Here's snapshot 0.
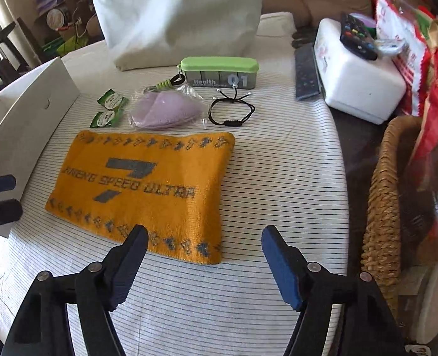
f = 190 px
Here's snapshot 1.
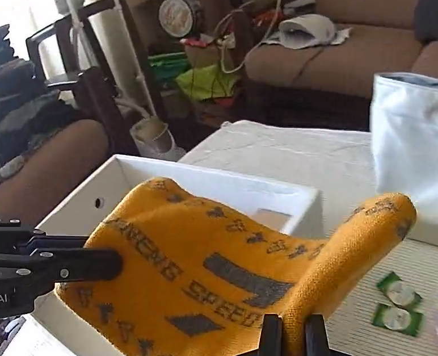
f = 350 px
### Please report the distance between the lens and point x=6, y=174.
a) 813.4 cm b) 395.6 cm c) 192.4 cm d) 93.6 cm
d

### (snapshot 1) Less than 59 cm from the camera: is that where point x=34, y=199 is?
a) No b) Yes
a

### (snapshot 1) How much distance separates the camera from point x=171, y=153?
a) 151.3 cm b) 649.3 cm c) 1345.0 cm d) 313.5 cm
a

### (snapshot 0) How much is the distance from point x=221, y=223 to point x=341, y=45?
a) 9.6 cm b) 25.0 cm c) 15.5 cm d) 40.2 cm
b

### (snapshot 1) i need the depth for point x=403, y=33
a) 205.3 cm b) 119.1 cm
b

